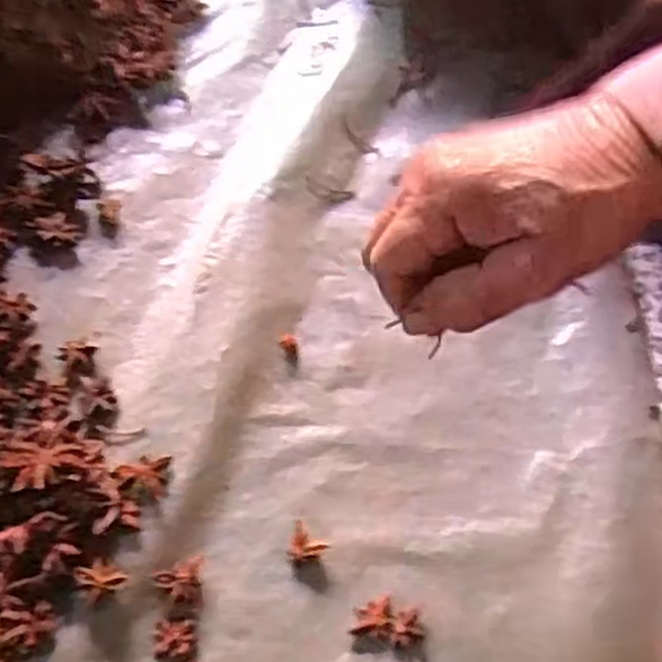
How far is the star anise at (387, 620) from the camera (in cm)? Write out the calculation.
Edges: (348, 630), (426, 630)
Physical span ≈ 3.5 cm
Span in the image = 426 − 348 = 78 px
Focal length ≈ 860 px
Depth = focal length × physical span / span in the image = 860 × 3.5 / 78 = 38.6 cm
